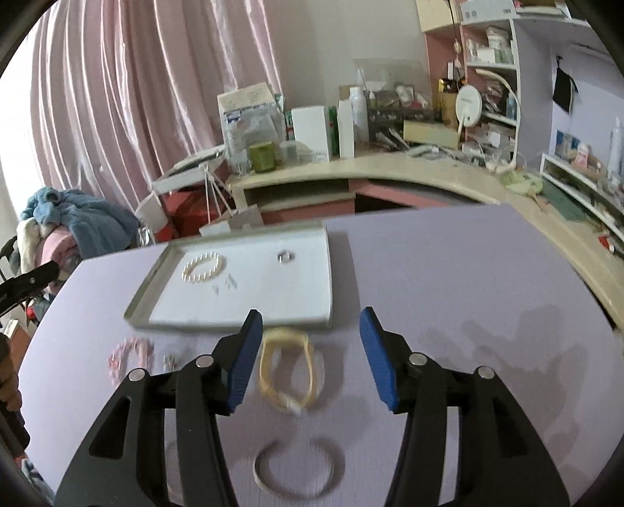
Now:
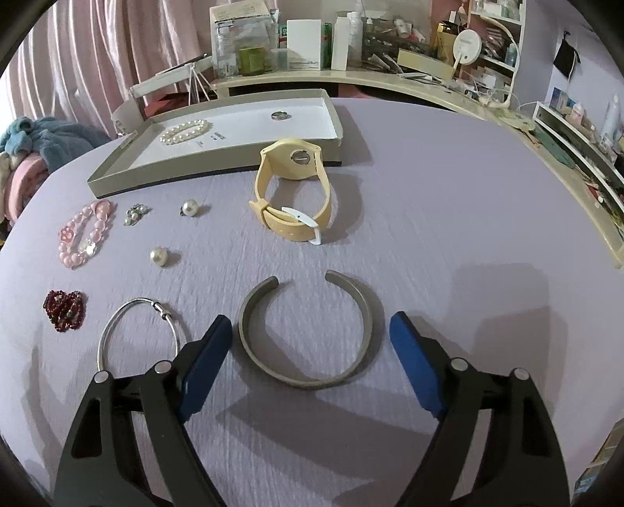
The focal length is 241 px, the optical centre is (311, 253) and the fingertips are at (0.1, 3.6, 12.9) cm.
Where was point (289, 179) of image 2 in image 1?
[288, 353]
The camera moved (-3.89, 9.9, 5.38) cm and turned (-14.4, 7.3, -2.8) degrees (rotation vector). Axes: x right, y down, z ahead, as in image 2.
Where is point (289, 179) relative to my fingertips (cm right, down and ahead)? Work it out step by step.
In image 1: (288, 353)
Lens distortion: too large to triangulate
Depth by eye ≈ 19.4 cm
Right of the camera ≈ -1.9 cm
Down from the camera ≈ -6.2 cm
From the fingertips = (right, down, depth) − fingertips = (-1.9, -6.2, 19.4) − (0.1, 3.6, 12.9) = (-2.0, -9.8, 6.5) cm
Between the fingers? no
